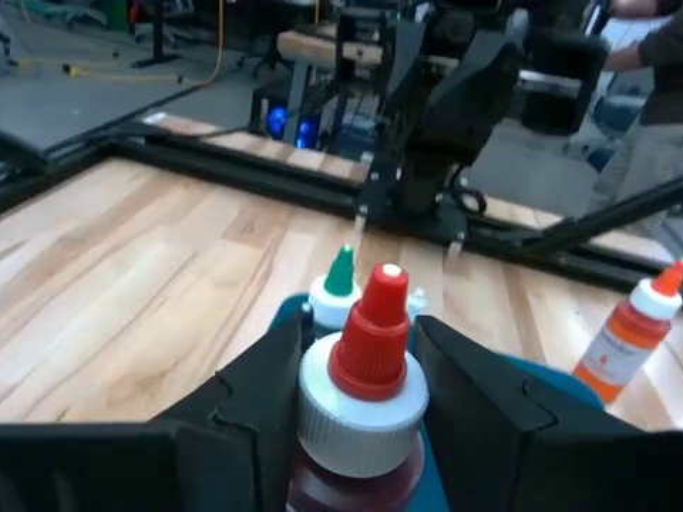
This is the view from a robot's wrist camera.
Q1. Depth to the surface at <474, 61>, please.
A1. Estimated at 29.3 centimeters.

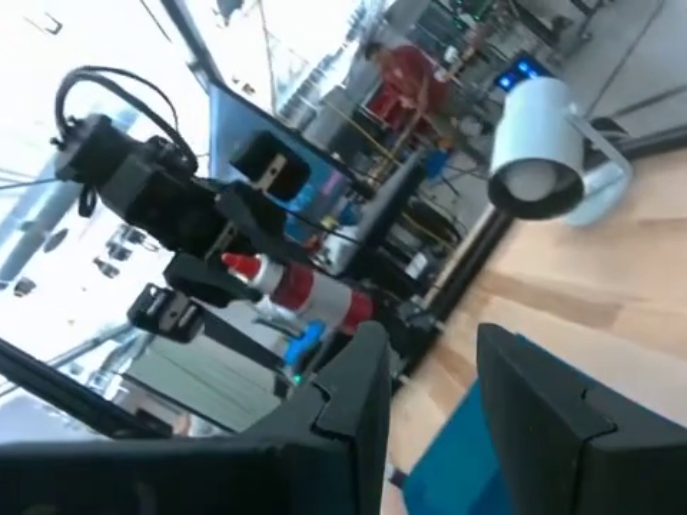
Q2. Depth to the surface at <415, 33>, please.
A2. Estimated at 451.8 centimeters.

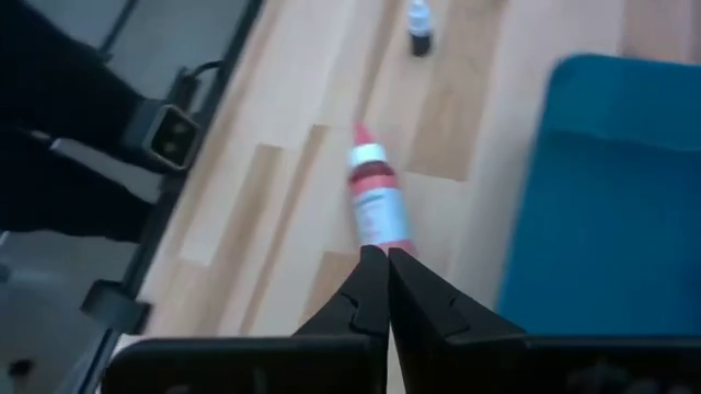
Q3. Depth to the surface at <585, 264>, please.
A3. Estimated at 22.9 centimeters.

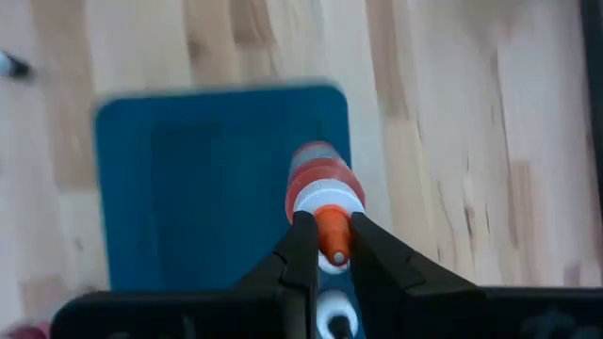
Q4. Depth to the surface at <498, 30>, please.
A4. Estimated at 31.5 centimeters.

